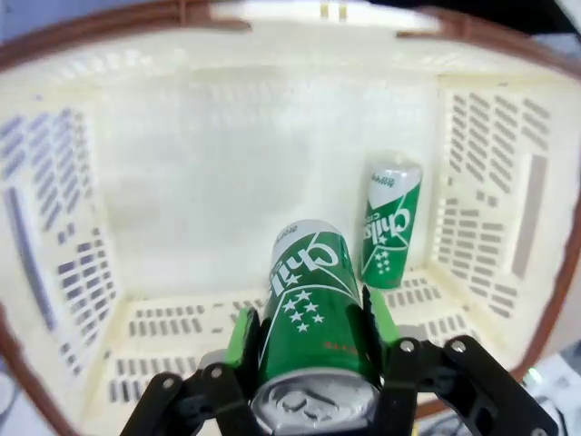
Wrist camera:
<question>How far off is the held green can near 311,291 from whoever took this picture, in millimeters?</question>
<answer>approx. 132 mm</answer>
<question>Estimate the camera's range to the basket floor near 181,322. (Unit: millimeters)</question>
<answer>approx. 309 mm</answer>
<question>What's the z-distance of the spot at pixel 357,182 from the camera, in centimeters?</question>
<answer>approx. 34.0 cm</answer>
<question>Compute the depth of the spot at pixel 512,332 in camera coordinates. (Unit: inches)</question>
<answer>approx. 9.3 in</answer>
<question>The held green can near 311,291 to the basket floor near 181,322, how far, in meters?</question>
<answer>approx. 0.225 m</answer>
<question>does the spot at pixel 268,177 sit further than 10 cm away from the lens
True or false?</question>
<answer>true</answer>
